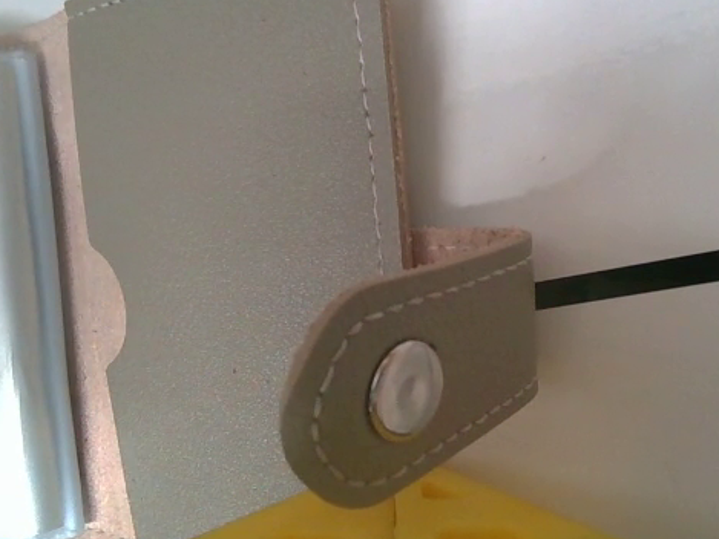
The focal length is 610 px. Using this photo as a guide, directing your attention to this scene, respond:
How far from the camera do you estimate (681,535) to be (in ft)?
0.264

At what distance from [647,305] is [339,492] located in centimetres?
4.8

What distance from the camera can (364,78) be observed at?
8.2cm

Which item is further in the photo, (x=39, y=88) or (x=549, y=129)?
(x=39, y=88)

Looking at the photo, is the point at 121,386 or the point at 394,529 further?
the point at 121,386

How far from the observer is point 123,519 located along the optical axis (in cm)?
11.9

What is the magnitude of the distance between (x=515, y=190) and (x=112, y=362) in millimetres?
77

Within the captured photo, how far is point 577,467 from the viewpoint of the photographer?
0.086 meters

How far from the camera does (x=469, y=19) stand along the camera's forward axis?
86mm

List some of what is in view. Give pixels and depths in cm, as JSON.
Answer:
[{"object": "snap strap", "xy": [414, 388], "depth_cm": 6.3}]

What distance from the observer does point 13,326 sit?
114 millimetres

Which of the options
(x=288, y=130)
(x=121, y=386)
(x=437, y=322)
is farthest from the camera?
(x=121, y=386)

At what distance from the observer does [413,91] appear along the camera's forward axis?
91 mm

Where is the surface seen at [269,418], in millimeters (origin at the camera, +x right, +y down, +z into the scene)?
(-14, 23, 95)

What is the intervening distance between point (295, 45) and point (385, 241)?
30 mm

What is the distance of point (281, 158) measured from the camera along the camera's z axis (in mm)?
89

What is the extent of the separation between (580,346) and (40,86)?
10.8 cm

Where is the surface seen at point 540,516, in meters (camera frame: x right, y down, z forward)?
(0.021, 0.029, 0.070)
